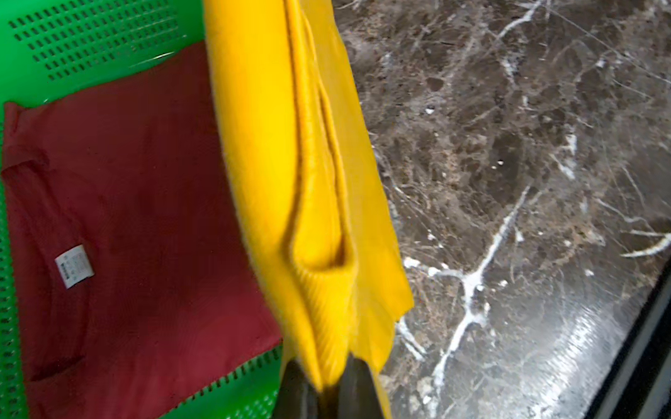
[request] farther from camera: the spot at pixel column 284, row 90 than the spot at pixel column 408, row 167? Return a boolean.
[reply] False
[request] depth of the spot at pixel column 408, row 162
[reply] 39.6 centimetres
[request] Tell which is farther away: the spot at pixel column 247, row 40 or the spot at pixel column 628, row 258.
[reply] The spot at pixel column 628, row 258
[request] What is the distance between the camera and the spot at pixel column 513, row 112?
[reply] 41.0 centimetres
